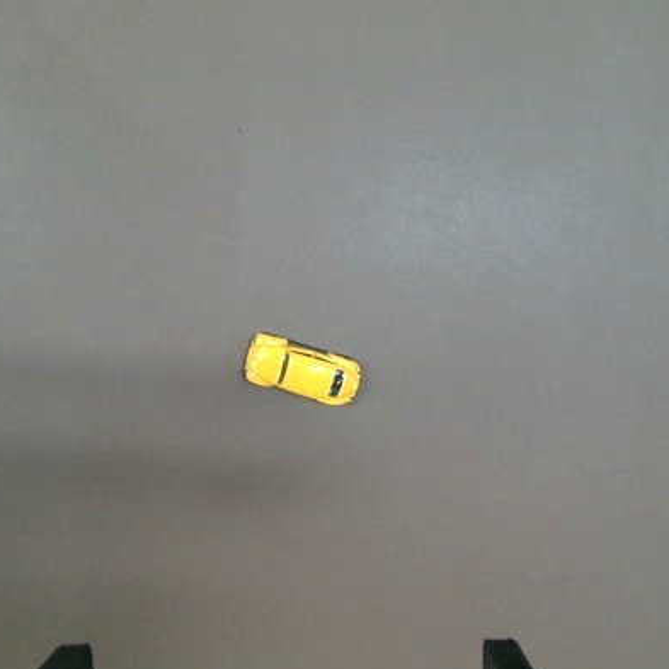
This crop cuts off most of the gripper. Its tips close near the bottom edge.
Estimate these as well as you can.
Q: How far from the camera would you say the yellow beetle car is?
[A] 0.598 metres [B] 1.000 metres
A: [A]
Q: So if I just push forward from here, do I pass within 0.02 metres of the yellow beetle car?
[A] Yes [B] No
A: [B]
